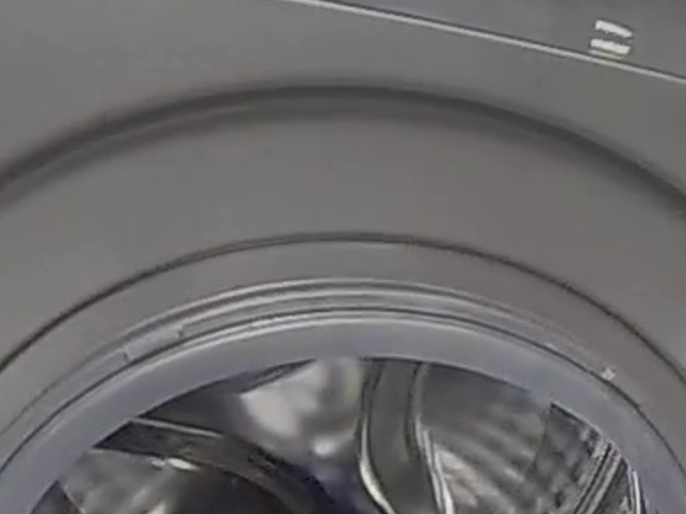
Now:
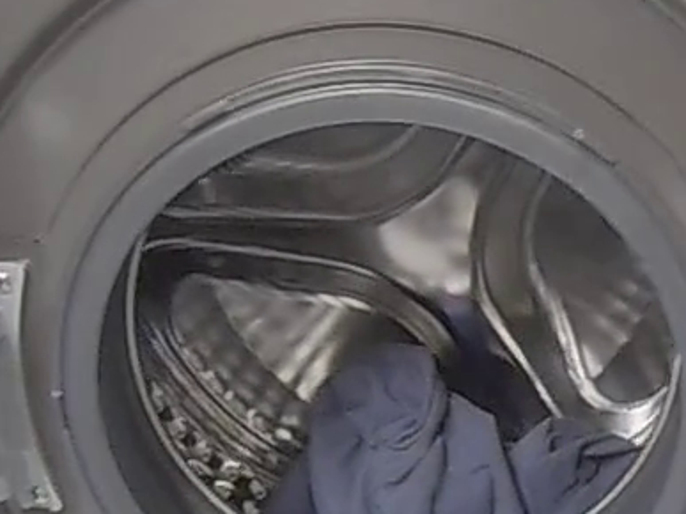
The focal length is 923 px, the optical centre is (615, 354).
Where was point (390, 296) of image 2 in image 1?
[248, 460]
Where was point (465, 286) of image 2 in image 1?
[339, 447]
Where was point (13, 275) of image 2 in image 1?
out of view
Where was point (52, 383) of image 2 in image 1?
out of view
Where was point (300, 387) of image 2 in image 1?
out of view
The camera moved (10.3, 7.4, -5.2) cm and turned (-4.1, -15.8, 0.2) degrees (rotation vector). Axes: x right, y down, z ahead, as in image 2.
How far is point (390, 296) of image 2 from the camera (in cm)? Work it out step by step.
In image 1: (248, 460)
Lens distortion: too large to triangulate
Depth ≈ 69.7 cm
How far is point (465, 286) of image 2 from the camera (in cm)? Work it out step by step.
In image 1: (339, 447)
Lens distortion: small
Corrected for the turn = (339, 447) rotated by (4.1, 15.8, -0.2) degrees = (602, 378)
Disparity in x = 602 - 465 = 137 px
Pixels from centre = 602 - 615 = -13 px
Depth = (focal length · move right - pixels from centre · move ahead) / disparity = (923 · 10.3 - (-13) · (-5.2)) / 137 = (9506.9 - 67.6) / 137 = 9439.3 / 137 = 68.9 cm
